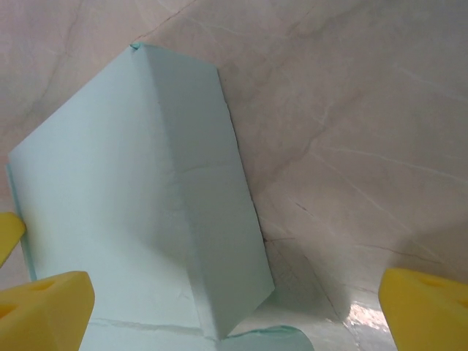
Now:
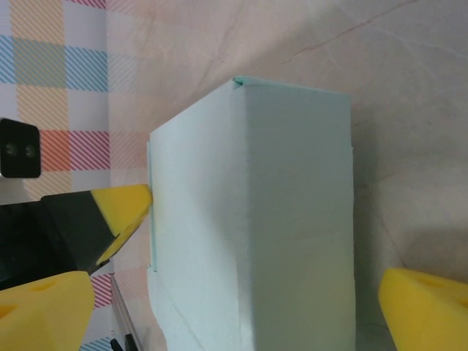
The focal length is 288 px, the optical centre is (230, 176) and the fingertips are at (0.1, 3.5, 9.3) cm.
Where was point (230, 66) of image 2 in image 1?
[78, 59]
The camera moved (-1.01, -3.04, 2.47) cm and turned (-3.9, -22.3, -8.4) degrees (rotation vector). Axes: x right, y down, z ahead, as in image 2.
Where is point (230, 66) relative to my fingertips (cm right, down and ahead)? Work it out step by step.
Same point in image 1: (78, 59)
Lens distortion: small
With the camera's turn undone = (78, 59) rotated by (3.9, 22.3, 8.4) degrees = (217, 37)
Disparity in y = 37 - 66 = -29 px
Pixels from centre = 37 - 176 = -139 px
Depth = (focal length * move down - pixels from centre * move ahead) / disparity = (288 * (-3.04) - (-139) * 2.47) / (-29) = (-875.52 - (-343.33)) / (-29) = -532.19 / (-29) = 18.4 cm
Right of the camera = (x - centre x) * depth / focal length = (230 - 230) * 18.4 / 288 = 0.0 cm
Down from the camera = (y - centre y) * depth / focal length = (66 - 176) * 18.4 / 288 = -7.0 cm
From the fingertips = (right, down, depth) - fingertips = (0.0, -7.0, 18.4) - (0.1, 3.5, 9.3) = (-0.1, -10.5, 9.1) cm
If I closed now, would that point be between the fingertips? no
